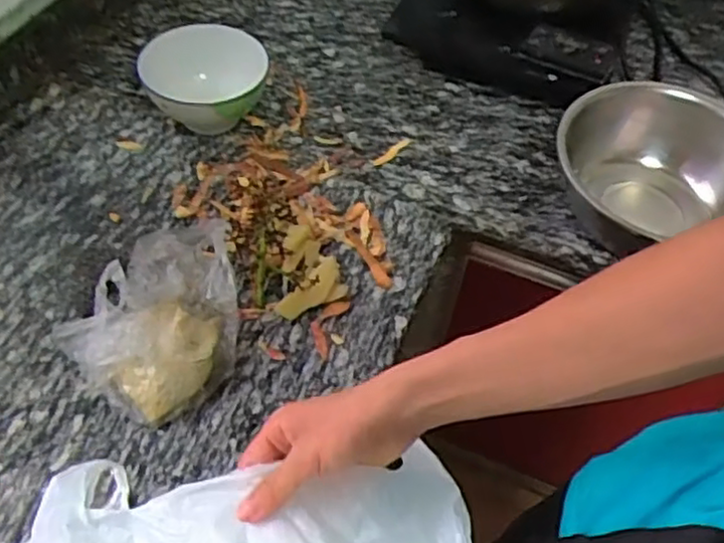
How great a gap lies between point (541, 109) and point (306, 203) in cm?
33.5

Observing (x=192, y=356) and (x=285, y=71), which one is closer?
(x=192, y=356)

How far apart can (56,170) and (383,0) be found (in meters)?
0.526

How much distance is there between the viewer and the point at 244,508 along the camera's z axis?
0.458 meters

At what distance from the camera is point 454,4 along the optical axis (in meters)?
0.907

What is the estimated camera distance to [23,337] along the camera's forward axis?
2.214 feet

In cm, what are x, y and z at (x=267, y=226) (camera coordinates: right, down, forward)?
(-9.6, -4.6, 71.0)

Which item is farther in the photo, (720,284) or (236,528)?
(236,528)

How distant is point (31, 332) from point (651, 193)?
697 millimetres

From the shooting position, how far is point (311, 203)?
2.588 ft

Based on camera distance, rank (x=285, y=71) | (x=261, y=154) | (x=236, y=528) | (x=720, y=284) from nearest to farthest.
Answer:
(x=720, y=284) < (x=236, y=528) < (x=261, y=154) < (x=285, y=71)

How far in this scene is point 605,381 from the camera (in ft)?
1.277

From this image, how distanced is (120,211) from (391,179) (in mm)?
310

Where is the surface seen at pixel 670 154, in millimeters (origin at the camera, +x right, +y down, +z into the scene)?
(350, -133, 790)

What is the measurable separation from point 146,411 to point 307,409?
0.716 feet

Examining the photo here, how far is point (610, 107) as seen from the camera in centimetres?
78.0

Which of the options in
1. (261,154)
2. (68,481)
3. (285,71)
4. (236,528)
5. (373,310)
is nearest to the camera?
(236,528)

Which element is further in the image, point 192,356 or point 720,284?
point 192,356

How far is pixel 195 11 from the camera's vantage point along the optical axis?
1.005m

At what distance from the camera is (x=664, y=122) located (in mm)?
789

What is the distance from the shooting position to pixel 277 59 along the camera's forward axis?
932 mm

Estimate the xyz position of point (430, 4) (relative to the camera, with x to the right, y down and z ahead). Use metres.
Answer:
(0.091, -0.352, 0.917)

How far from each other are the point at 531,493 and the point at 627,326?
0.984 metres
